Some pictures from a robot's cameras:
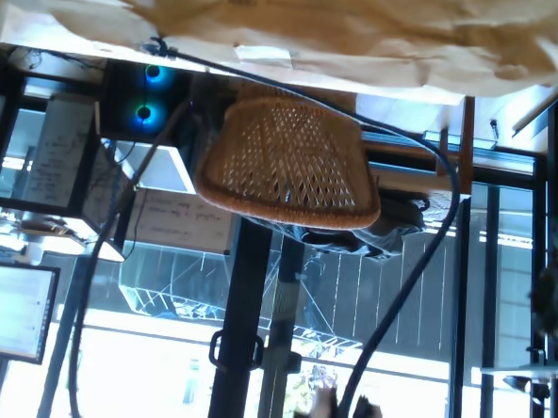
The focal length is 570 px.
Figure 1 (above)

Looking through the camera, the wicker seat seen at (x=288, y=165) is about 4.7 feet away.
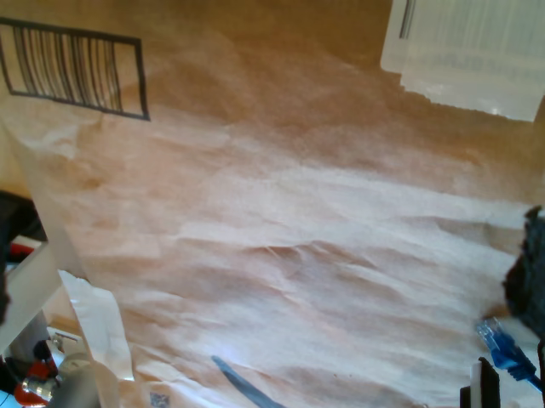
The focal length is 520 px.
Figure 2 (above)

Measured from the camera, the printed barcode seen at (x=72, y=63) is 0.8 feet away.
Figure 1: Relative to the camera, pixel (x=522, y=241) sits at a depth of 8.7 feet.
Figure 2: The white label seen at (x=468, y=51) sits 0.6 feet from the camera.
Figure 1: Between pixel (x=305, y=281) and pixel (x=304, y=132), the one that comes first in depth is pixel (x=304, y=132).
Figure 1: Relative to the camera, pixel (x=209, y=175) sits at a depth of 4.7 feet.
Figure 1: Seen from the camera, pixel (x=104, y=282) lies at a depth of 9.3 feet.
